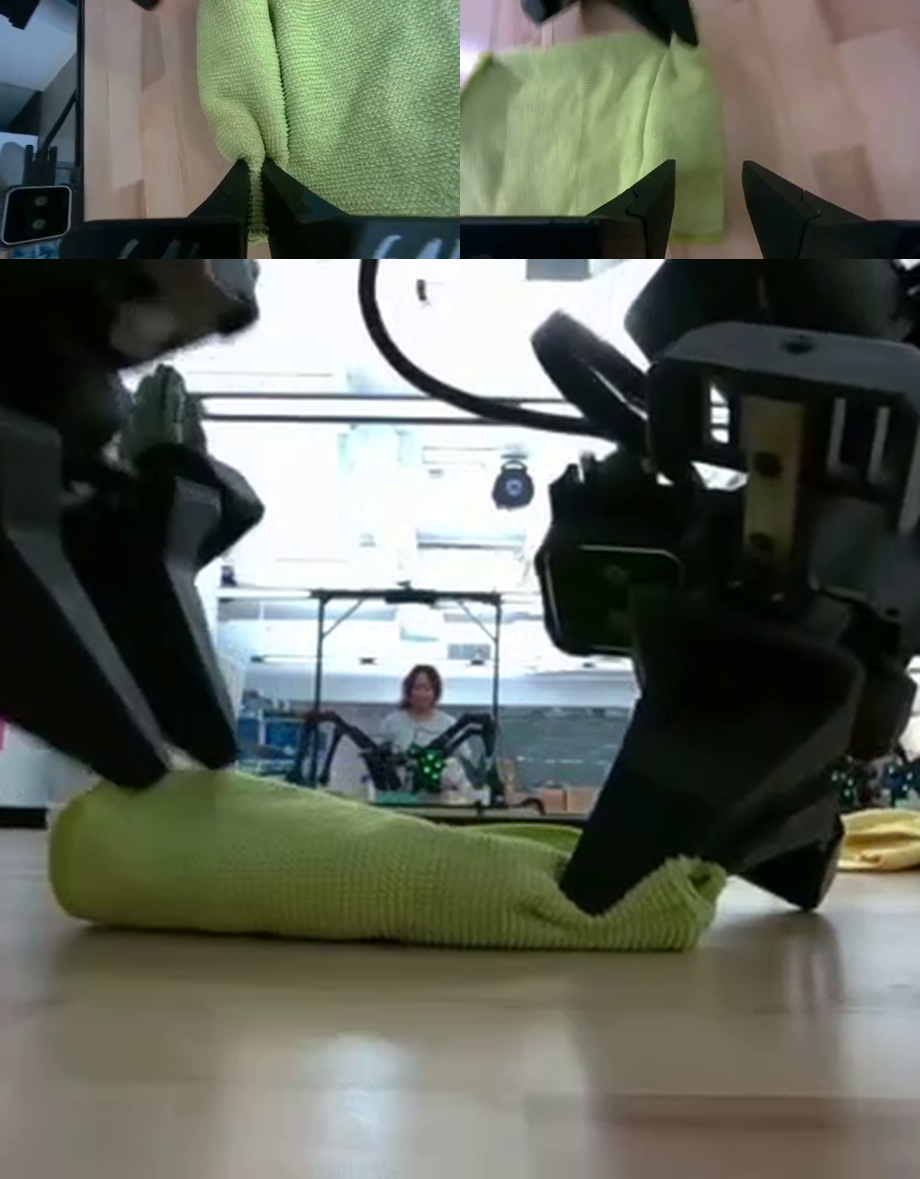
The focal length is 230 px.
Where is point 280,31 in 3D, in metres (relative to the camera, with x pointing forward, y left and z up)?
(0.110, -0.023, 0.047)

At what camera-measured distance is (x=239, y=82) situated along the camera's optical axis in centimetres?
11.3

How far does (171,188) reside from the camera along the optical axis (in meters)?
0.136

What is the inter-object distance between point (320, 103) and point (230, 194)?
0.058m

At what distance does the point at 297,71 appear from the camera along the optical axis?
106 millimetres

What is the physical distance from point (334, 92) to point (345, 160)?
29 millimetres

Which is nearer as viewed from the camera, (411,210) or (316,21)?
(411,210)

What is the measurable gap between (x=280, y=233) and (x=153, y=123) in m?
0.112

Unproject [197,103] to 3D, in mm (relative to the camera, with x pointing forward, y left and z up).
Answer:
(131, 19, 15)

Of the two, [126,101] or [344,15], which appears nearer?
[344,15]

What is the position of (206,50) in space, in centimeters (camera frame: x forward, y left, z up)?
(12.5, 1.4, 4.3)

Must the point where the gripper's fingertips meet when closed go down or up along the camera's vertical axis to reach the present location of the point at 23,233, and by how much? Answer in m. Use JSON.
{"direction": "down", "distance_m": 0.048}

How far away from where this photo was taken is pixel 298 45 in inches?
4.22

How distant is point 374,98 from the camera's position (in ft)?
0.298

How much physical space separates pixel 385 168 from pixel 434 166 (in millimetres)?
14

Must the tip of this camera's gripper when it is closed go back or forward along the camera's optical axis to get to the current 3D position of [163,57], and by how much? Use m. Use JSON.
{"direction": "forward", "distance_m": 0.045}

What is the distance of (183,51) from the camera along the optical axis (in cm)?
14.4

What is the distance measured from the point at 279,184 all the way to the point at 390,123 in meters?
0.049

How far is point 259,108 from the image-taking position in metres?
0.108

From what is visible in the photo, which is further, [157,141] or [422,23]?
[157,141]

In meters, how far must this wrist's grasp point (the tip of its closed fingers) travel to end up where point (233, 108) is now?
0.031

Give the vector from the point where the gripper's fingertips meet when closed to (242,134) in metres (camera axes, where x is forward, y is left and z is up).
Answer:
(-0.004, 0.006, 0.017)

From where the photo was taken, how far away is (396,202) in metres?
0.083

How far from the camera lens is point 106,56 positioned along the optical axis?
0.654ft

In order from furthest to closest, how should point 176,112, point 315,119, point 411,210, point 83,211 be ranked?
point 83,211, point 176,112, point 315,119, point 411,210

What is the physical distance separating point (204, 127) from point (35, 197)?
0.134 metres

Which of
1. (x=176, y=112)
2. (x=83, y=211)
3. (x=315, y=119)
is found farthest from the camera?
(x=83, y=211)
